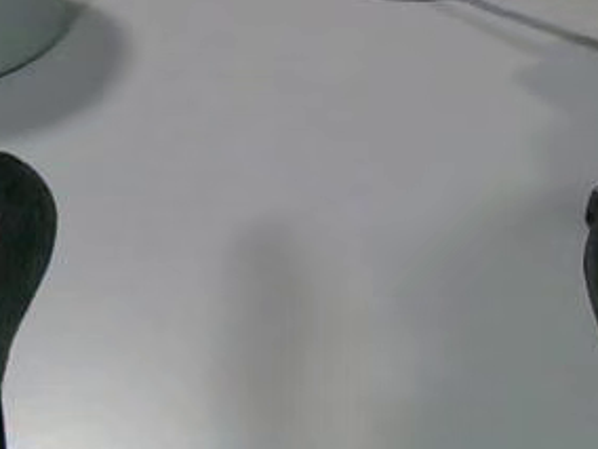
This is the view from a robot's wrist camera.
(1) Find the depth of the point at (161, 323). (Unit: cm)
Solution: 21.2 centimetres.
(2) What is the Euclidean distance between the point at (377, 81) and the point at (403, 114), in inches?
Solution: 0.7 inches.
